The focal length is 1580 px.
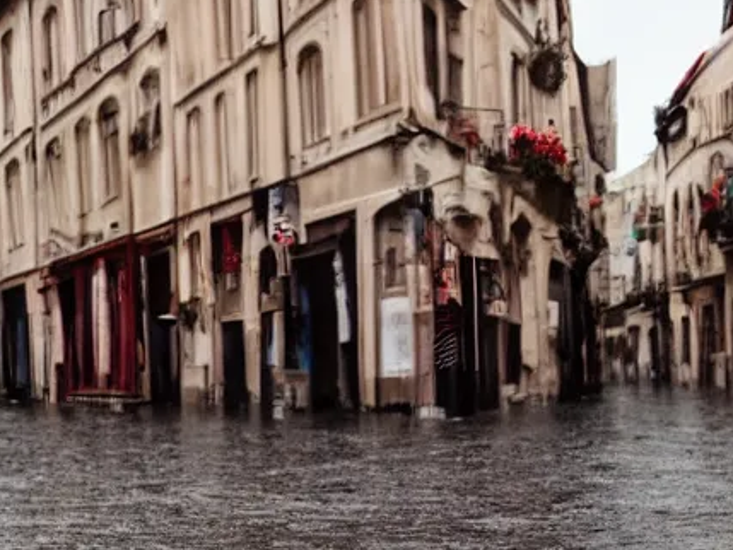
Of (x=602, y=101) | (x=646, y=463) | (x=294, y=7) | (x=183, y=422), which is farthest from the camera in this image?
(x=602, y=101)

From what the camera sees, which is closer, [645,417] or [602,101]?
[645,417]

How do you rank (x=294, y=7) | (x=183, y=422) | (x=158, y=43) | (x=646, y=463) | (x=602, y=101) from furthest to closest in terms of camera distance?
(x=602, y=101) > (x=158, y=43) > (x=294, y=7) > (x=183, y=422) > (x=646, y=463)

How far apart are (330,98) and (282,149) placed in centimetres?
202

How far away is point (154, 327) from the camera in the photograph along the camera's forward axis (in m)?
30.3

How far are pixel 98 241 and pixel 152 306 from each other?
354 cm

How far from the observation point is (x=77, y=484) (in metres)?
10.2

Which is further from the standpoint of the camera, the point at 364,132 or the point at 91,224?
the point at 91,224

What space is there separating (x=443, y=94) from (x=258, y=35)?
4613 millimetres

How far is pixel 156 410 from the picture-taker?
26.7 meters

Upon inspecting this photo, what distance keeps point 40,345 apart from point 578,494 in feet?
97.9

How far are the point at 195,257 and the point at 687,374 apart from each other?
88.5 feet

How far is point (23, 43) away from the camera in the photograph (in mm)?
38607

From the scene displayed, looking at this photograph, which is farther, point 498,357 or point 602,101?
point 602,101

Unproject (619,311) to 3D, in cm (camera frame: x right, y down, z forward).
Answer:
(1187, 173, 7446)

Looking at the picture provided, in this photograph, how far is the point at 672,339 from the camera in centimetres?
5744

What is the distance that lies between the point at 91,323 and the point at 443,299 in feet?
48.5

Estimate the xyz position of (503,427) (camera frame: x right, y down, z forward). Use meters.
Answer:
(1.50, 1.68, 17.34)

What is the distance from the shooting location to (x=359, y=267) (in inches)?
877

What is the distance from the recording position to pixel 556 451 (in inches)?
512

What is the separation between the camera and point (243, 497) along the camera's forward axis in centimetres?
897

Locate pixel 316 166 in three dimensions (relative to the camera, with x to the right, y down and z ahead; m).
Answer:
(-0.75, -1.64, 23.83)

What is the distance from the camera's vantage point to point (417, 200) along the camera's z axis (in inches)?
834
